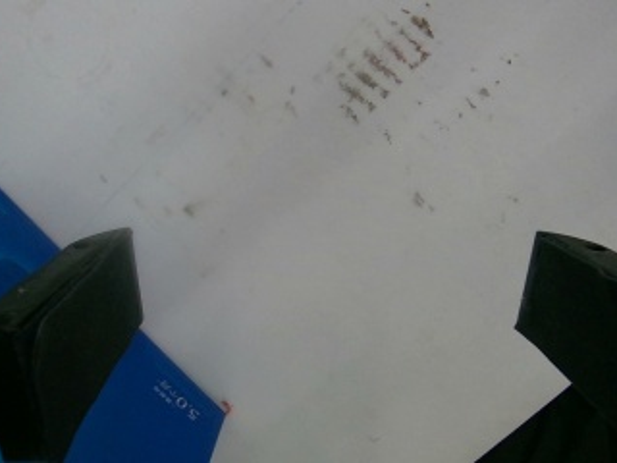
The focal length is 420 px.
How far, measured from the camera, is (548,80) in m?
0.258

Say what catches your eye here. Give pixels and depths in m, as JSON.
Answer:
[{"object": "white sheet", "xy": [294, 280], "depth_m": 0.271}]

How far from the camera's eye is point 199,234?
0.266m

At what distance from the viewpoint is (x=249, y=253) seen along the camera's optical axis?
268 mm

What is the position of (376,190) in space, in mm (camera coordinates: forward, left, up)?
(265, -42, 26)

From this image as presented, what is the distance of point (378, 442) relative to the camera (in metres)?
0.288

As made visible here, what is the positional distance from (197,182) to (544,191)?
0.217m

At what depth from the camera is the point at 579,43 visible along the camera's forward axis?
0.839 feet

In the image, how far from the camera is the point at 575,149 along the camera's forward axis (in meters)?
0.264

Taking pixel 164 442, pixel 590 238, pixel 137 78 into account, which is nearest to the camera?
pixel 164 442

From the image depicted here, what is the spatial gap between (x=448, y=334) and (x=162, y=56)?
25.3 cm

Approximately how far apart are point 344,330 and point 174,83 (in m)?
0.190

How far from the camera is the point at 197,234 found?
26.6 cm

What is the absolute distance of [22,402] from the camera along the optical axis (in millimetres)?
57

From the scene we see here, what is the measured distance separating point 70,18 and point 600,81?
1.062ft

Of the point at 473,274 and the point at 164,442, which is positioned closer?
the point at 164,442

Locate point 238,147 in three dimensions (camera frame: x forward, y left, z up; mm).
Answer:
(259, 44, 52)

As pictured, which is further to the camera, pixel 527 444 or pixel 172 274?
pixel 527 444
